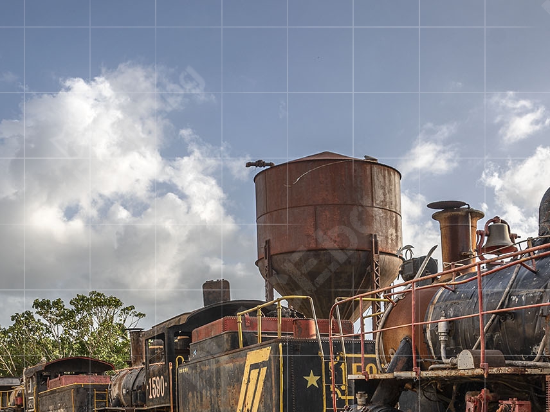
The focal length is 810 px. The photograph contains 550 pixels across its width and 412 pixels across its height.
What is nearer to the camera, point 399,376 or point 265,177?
point 399,376

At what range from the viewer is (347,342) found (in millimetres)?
12245

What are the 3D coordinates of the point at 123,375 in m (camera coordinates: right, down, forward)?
(-4.06, 4.58, 21.44)

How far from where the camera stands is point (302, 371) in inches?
462

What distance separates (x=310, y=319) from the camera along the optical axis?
43.4 ft

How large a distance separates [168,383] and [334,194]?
5553mm

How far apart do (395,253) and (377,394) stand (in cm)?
654

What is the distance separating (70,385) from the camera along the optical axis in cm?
2521

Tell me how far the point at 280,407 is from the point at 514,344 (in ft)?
15.9

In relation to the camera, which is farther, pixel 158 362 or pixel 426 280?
pixel 158 362

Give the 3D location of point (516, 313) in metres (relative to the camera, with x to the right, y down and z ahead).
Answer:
(2.24, 1.01, 7.41)

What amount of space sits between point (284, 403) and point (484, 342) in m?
5.00

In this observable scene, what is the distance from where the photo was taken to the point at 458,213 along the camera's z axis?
33.2ft

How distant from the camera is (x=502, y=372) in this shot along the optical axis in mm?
7040

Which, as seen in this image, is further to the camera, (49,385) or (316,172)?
(49,385)

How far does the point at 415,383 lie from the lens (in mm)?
8840

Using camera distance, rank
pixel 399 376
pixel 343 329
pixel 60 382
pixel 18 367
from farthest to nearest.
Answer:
pixel 18 367, pixel 60 382, pixel 343 329, pixel 399 376

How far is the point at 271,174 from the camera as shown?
16.1 m

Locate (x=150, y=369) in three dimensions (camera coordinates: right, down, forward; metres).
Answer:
(-2.94, 3.86, 18.78)

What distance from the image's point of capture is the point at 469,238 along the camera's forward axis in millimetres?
10068

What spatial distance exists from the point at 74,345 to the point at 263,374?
1473 inches

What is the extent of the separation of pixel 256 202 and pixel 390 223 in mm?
2732

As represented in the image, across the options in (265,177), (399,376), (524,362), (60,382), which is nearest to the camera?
(524,362)
